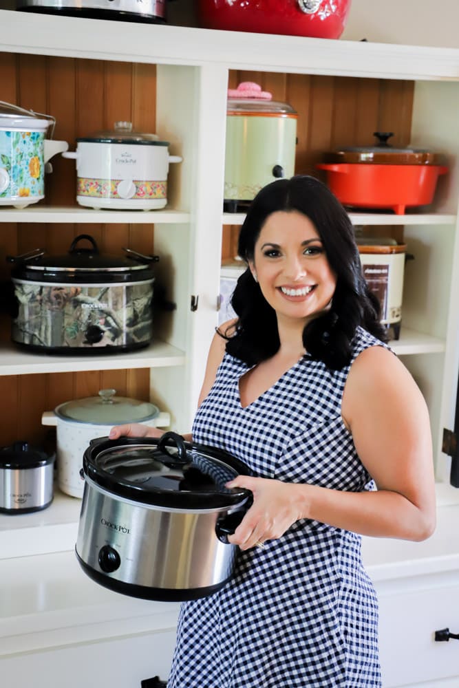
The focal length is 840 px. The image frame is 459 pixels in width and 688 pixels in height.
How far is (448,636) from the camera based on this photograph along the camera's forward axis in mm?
1814

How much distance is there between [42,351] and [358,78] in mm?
1051

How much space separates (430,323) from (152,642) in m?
1.00

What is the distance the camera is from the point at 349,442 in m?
1.20

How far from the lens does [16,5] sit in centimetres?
159

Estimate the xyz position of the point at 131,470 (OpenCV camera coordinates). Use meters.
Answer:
(-0.13, 0.17, 1.15)

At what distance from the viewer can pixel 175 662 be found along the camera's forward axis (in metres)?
1.33

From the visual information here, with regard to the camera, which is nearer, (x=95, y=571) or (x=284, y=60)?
(x=95, y=571)

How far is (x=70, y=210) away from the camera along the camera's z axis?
5.52 feet

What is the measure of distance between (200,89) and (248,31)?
0.53 ft

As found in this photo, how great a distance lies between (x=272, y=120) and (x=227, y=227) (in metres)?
0.34

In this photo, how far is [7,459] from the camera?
1.73m

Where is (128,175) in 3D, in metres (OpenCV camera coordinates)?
(-0.20, -0.34, 1.70)

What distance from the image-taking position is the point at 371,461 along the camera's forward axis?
1.16 metres

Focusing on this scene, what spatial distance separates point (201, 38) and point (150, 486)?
0.91 meters

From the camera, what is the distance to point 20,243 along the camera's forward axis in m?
1.86

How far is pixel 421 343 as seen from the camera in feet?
6.53

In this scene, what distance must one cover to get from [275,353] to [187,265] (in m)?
0.49

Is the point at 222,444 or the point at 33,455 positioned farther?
the point at 33,455

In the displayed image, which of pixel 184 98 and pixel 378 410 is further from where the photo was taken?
pixel 184 98

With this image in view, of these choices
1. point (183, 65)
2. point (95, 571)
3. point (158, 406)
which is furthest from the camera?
point (158, 406)

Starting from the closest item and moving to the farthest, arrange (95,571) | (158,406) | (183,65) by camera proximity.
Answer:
(95,571)
(183,65)
(158,406)

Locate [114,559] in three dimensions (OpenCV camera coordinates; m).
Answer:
(-0.15, 0.29, 1.12)
